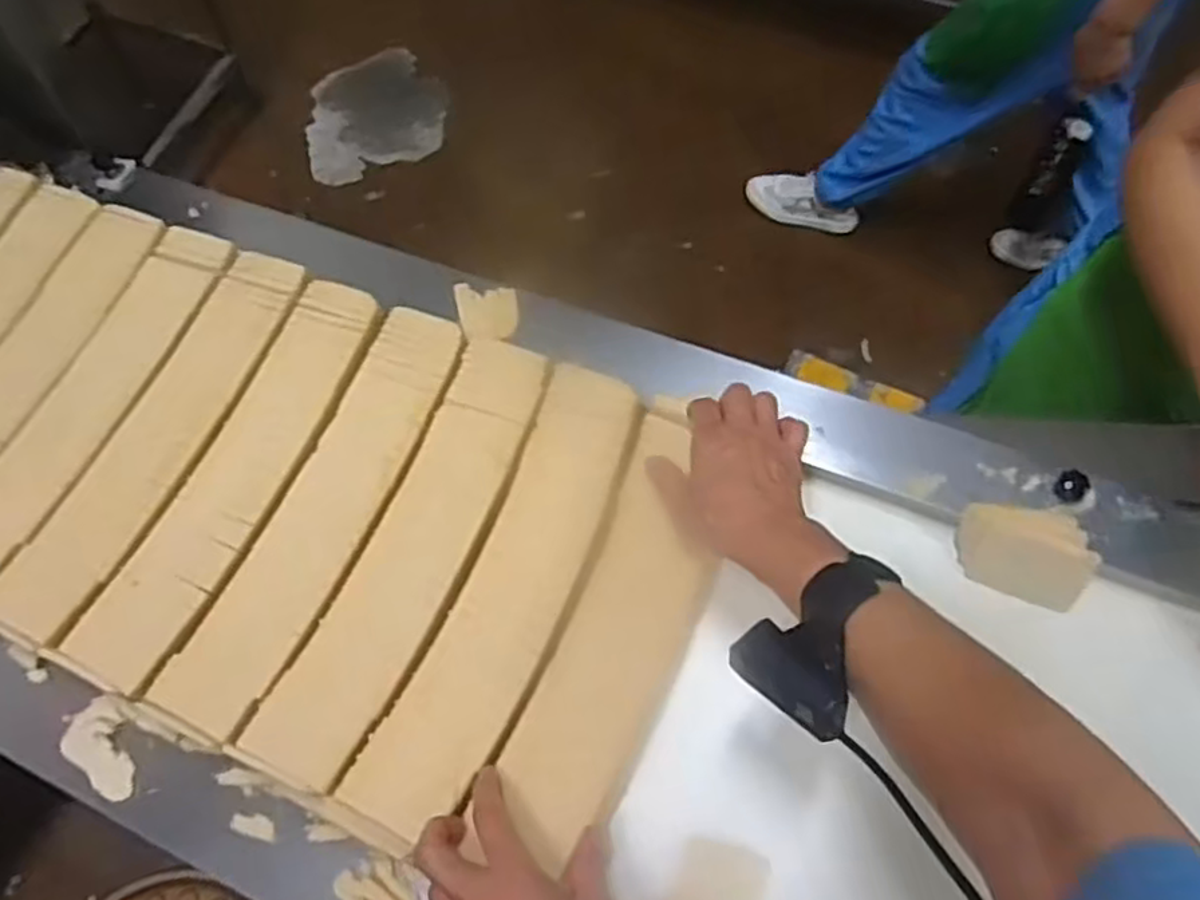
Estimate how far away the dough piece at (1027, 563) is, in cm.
63.1
